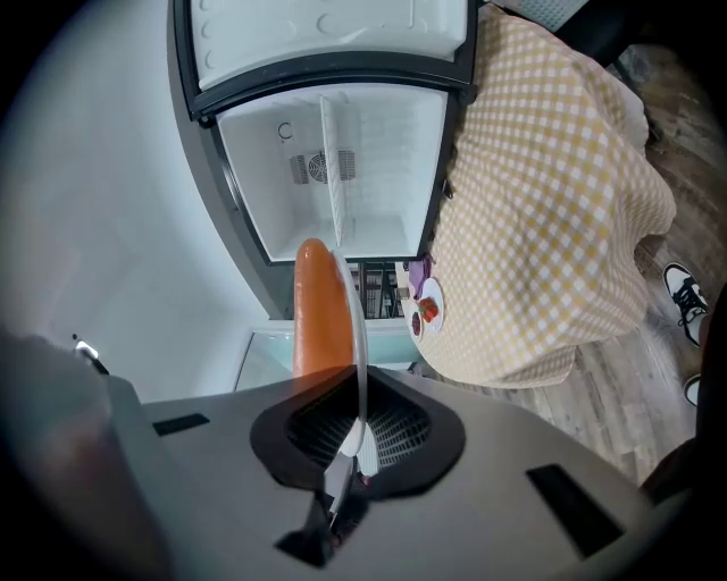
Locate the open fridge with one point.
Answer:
(340,180)

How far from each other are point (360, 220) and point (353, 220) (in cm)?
2.2

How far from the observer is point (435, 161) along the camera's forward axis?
26.4 centimetres

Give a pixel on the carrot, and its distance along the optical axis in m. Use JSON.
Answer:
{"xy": [319, 313], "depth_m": 0.115}

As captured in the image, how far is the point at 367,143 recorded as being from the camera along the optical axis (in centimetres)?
38.4

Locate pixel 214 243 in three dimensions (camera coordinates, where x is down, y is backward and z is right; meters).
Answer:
(-0.361, -1.169, -1.292)

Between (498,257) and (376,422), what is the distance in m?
0.243

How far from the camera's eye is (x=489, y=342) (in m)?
0.225

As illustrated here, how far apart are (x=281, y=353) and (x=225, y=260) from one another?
1.442 metres

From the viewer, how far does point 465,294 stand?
290mm

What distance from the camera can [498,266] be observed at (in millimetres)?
202

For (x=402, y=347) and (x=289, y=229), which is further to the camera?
(x=402, y=347)

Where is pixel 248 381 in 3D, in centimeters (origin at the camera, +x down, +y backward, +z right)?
(109.3, -157.1, -132.0)

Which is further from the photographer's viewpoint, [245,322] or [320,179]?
[245,322]

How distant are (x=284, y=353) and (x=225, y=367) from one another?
2.592 feet

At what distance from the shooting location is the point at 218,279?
4.904 feet

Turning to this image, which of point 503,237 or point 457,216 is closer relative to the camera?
point 503,237

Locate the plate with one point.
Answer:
(358, 342)

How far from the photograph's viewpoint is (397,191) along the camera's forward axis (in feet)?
1.605

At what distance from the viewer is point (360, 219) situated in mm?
538
